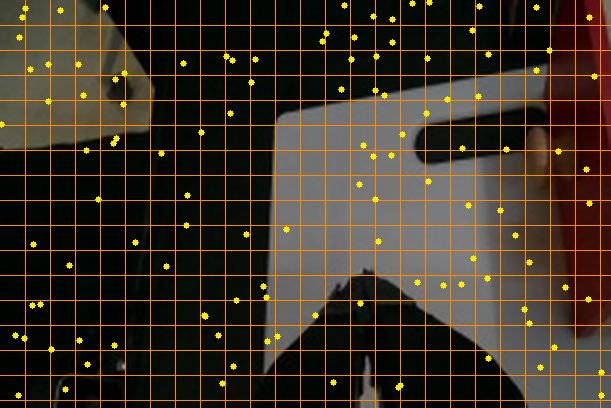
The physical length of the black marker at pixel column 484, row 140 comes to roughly 0.074 m.
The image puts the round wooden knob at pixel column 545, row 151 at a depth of 0.194 m.
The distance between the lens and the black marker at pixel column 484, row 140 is 0.266 m.
